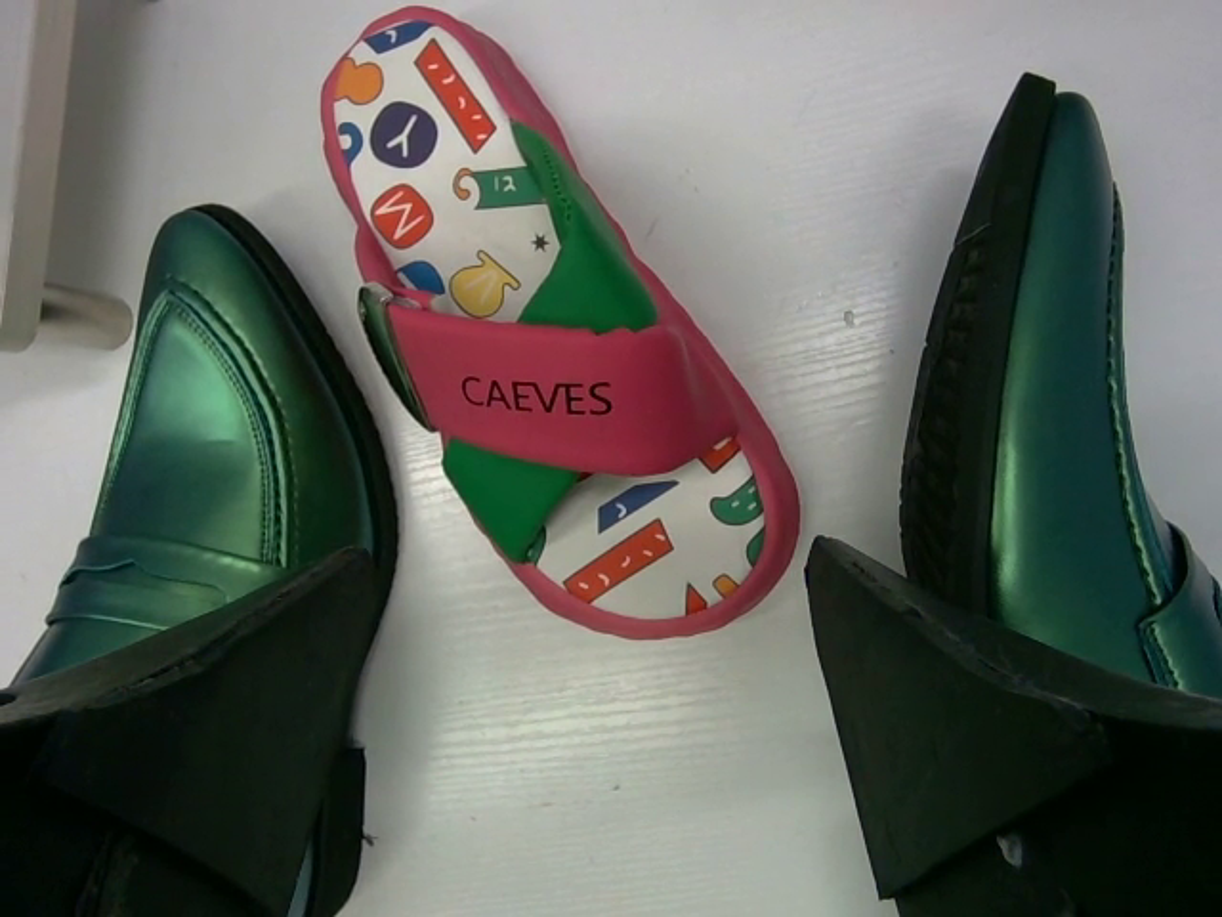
Along whichever side is longest, how long is the flip-flop located at (613, 457)? No need to be exact.
25 cm.

Estimate the flip-flop located at (613, 457)'s real width, not how big it looks in the image. No need to be exact.
9 cm.

What distance separates the flip-flop located at (613, 457) from the camera? No need to be exact.
21 cm.

